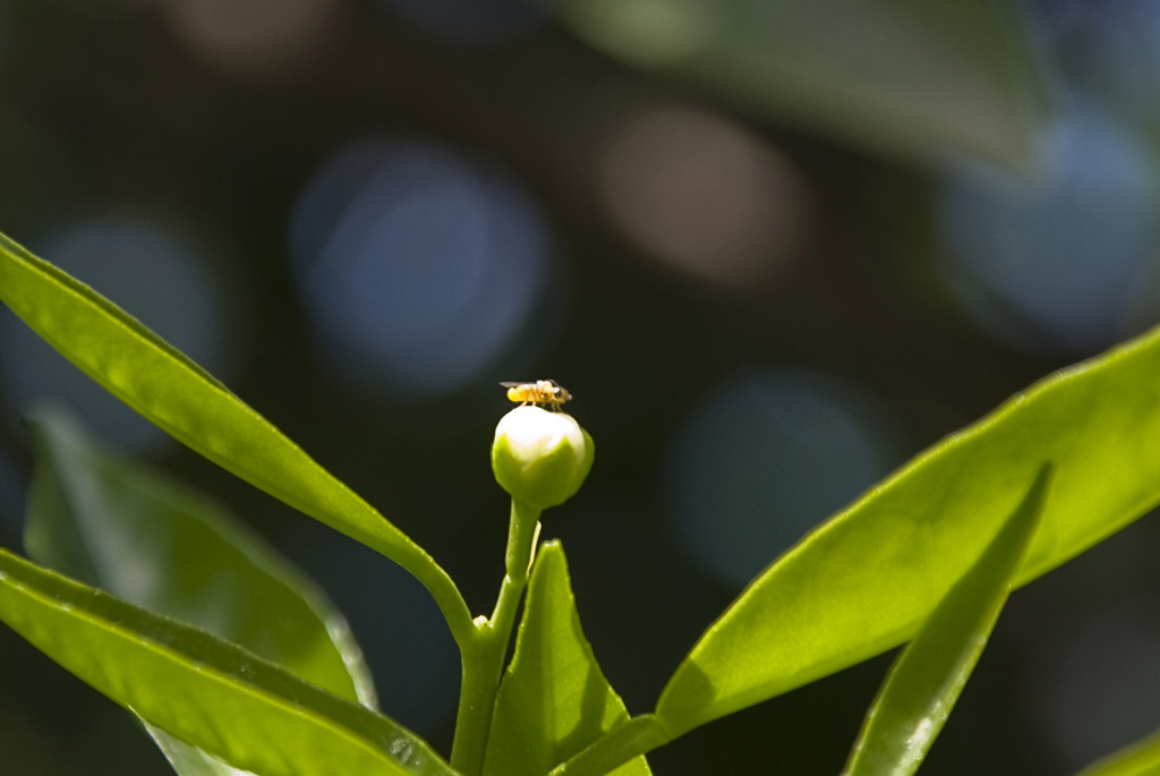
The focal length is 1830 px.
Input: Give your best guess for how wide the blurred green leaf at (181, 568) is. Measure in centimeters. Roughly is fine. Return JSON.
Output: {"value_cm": 2}
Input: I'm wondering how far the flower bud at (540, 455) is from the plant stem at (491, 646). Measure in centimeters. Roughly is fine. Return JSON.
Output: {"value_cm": 1}
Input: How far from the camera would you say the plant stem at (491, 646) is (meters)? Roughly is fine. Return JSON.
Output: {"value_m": 0.11}
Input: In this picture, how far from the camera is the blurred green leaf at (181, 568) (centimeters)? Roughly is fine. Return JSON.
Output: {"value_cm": 14}
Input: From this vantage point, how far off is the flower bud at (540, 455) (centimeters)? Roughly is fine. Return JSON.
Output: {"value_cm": 11}
